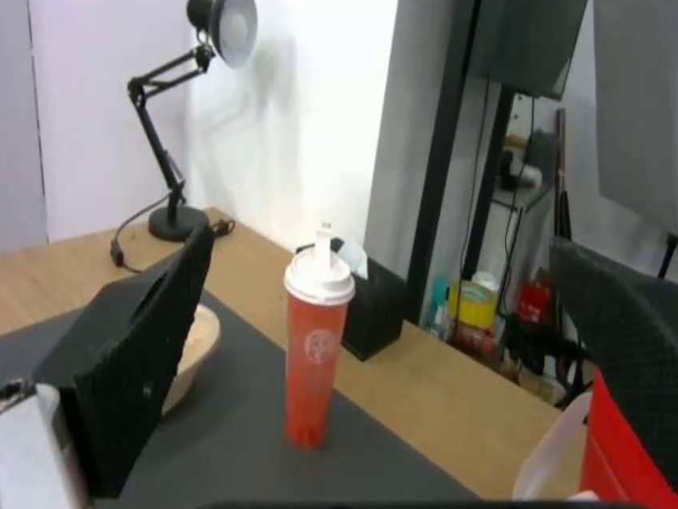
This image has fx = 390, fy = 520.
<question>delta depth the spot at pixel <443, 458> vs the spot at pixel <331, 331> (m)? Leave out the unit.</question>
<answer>0.075</answer>
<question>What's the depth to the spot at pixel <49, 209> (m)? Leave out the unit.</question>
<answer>1.210</answer>
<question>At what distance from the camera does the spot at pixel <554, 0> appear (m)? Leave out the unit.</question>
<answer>0.975</answer>
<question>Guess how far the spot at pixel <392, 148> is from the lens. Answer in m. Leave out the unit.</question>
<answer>0.871</answer>
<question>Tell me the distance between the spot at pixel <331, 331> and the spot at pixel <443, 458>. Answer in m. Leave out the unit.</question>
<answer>0.231</answer>
